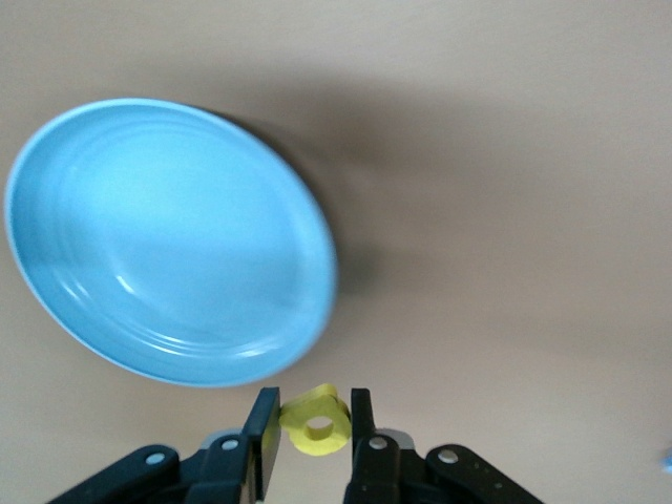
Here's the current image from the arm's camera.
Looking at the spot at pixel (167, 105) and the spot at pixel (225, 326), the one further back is the spot at pixel (225, 326).
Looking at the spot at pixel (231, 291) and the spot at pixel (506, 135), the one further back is the spot at pixel (231, 291).
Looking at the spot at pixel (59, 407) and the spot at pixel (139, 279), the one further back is the spot at pixel (59, 407).
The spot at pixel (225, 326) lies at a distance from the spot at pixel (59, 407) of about 0.196 m.
